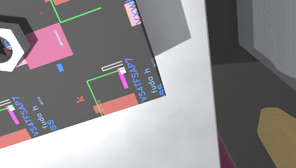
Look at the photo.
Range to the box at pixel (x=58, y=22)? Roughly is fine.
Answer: 9 inches.
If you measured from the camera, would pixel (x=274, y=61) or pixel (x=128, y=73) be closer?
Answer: Pixel (x=128, y=73).
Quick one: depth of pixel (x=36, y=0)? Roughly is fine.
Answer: 8 inches.
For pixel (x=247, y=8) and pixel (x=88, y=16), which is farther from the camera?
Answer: Pixel (x=247, y=8).
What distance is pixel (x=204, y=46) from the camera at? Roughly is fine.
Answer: 13 inches.
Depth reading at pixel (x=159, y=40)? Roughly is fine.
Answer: 13 inches.
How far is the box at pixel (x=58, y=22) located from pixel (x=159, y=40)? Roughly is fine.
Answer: 5 inches.
